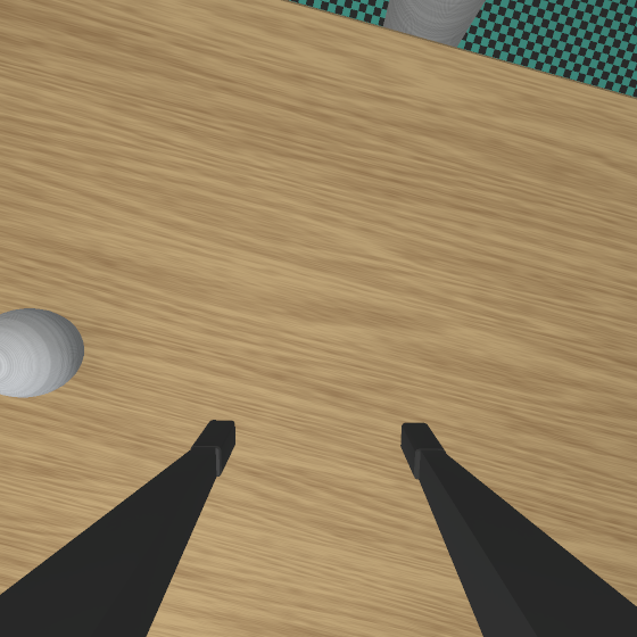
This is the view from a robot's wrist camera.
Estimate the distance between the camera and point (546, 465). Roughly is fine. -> about 19 cm
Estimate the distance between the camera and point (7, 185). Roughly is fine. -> about 18 cm
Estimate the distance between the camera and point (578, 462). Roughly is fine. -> about 19 cm
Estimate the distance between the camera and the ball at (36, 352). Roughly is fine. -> about 15 cm
